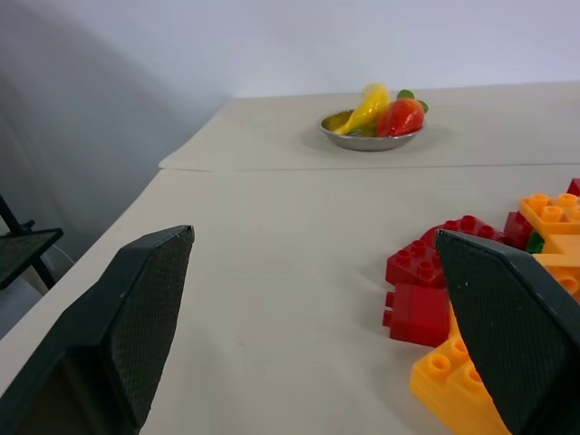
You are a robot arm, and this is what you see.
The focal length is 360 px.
Give me the range from the camera to the surface at (443, 384). Give it in centimeters.
15.4 cm
Give me the range from the camera to the surface at (127, 417). Give it in centimeters.
6.4 cm
Give me the range from the camera to the surface at (512, 299). Give it in centimeters.
6.9 cm
Give me the range from the camera to the surface at (410, 308). Give it in centimeters.
20.2 cm
Give me the range from the camera to the surface at (382, 266). Give it in centimeters.
25.5 cm
Give me the range from the camera to the surface at (510, 378). Give it in centimeters.
6.9 cm
